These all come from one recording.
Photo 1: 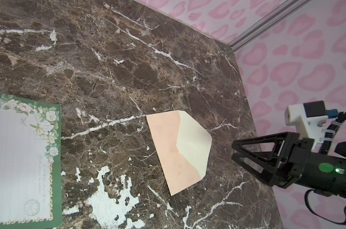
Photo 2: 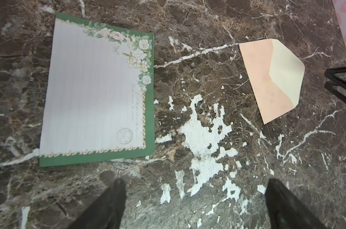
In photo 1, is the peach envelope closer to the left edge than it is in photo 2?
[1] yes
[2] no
1
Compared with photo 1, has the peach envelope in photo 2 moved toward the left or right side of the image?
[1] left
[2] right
2
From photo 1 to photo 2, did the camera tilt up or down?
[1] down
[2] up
1
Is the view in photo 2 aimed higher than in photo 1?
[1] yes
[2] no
2
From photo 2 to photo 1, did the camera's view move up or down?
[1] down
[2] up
2
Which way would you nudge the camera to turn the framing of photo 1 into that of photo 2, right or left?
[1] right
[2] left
2
